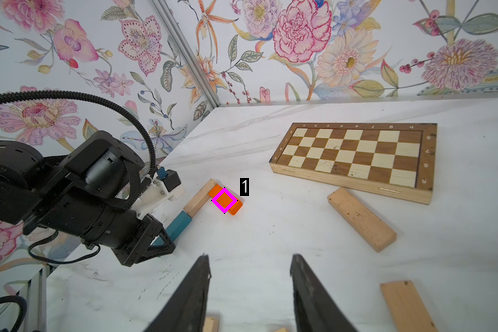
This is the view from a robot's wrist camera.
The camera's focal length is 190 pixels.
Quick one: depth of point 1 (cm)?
39 centimetres
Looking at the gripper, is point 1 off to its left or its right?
left
